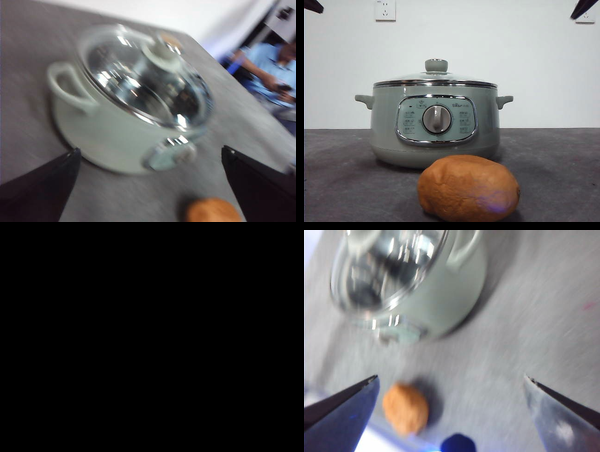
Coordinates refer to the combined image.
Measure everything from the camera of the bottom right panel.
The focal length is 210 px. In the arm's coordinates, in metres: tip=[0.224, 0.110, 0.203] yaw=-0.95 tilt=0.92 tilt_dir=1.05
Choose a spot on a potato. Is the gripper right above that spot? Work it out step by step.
Potato: at (406, 407)
Spot straight below the gripper: (524, 417)
Error right in the image ≈ -0.162 m
Error up in the image ≈ 0.015 m
Image right, in the arm's axes = (cos(yaw), sin(yaw)) = (cos(-0.95), sin(-0.95)) = (0.582, -0.813)
Image up, in the arm's axes = (-sin(yaw), cos(yaw)) = (0.813, 0.582)
Move = error right × image right + error up × image up = -0.162 × (0.582, -0.813) + 0.015 × (0.813, 0.582) = (-0.082, 0.140) m
Goal = tip + move = (0.224, 0.110) + (-0.082, 0.140) = (0.142, 0.250) m
Distance to move = √((-0.082)² + 0.140²) = 0.162 m
Lined up (within 0.02 m)? 0.162 ≥ 0.02, so no
